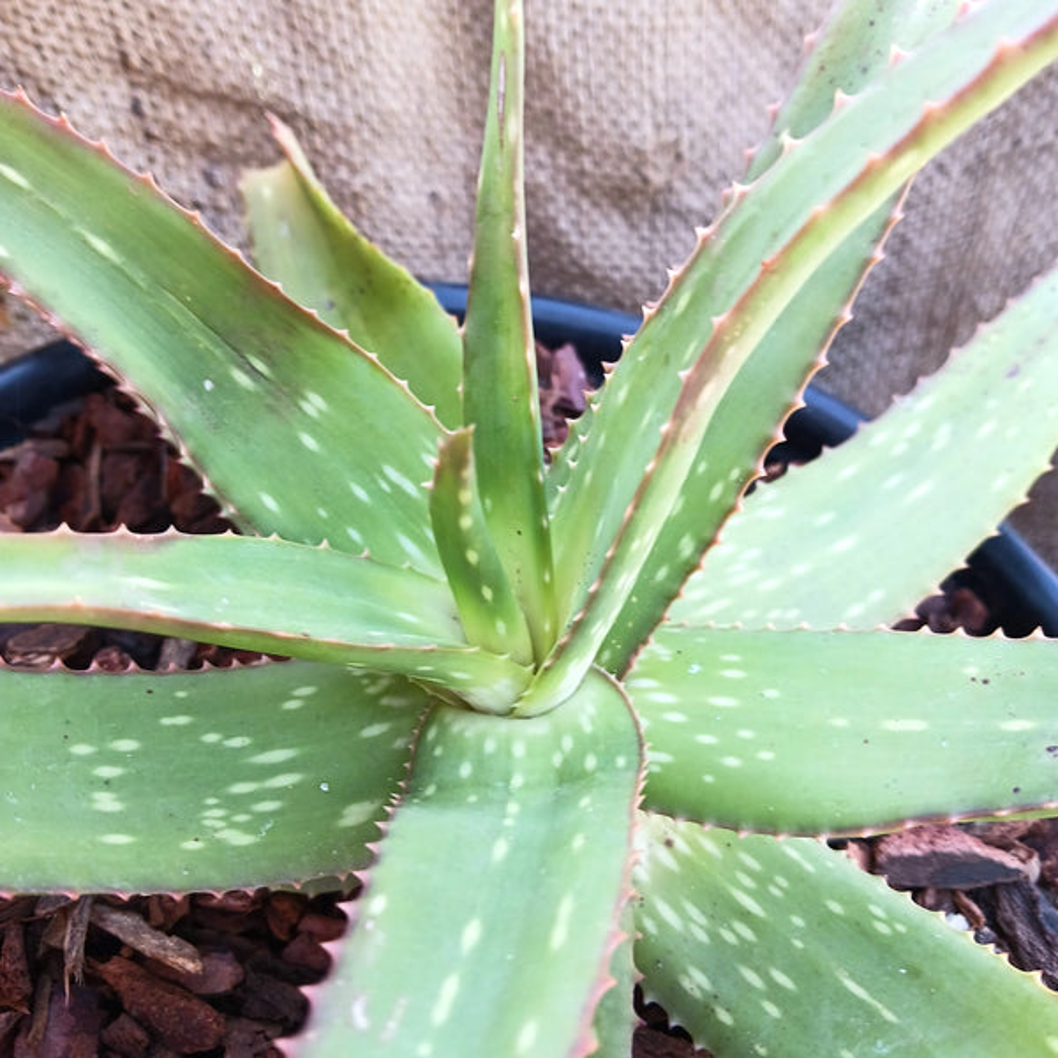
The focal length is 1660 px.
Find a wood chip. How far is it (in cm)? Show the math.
Position in the image: (944, 859)
Edges: (875, 854), (1025, 866)
Size in pixels = √((1025 - 875)² + (866 - 854)²) = 150 px
Physical size ≈ 4.5 cm
Distance from the camera = focal length · physical size / size in pixels = 1660 · 4.5 / 150 = 49.8 cm
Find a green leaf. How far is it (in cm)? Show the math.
Position in the image: (494, 889)
Edges: (399, 1055), (607, 681)
Size in pixels = √((607 - 399)² + (1055 - 681)²) = 428 px
Physical size ≈ 9.3 cm
Distance from the camera = focal length · physical size / size in pixels = 1660 · 9.3 / 428 = 36.1 cm
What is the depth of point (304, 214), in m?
0.495
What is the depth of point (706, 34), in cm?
60.4
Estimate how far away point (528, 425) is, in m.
0.405
